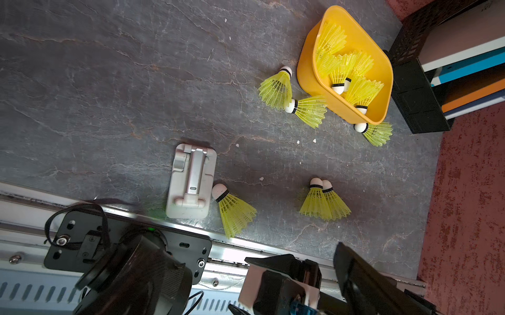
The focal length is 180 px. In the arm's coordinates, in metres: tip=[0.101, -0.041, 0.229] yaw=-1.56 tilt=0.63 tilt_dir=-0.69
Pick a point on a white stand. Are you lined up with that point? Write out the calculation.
White stand: at (191, 180)
Spot straight below the gripper: (195, 191)
Error right in the picture ≈ -0.007 m
Error up in the picture ≈ 0.016 m
Picture right, in the arm's axes = (cos(yaw), sin(yaw)) = (cos(-1.56), sin(-1.56)) = (0.011, -1.000)
Picture up, in the arm's axes = (-sin(yaw), cos(yaw)) = (1.000, 0.011)
Move = error right × picture right + error up × picture up = -0.007 × (0.011, -1.000) + 0.016 × (1.000, 0.011) = (0.016, 0.007) m
Target = tip + move = (0.101, -0.041) + (0.016, 0.007) = (0.117, -0.034) m
Length of the move = √(0.016² + 0.007²) = 0.017 m
Lined up (within 0.02 m)? 0.017 < 0.02, so yes
